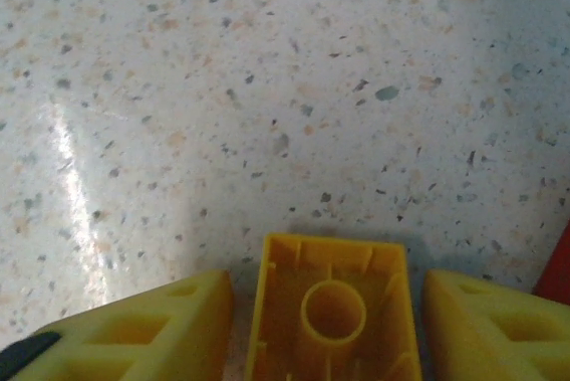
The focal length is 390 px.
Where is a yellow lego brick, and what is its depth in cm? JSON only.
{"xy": [333, 318], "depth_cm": 8.8}
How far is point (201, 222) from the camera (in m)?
0.095
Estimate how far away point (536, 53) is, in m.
0.097
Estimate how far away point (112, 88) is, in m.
0.093
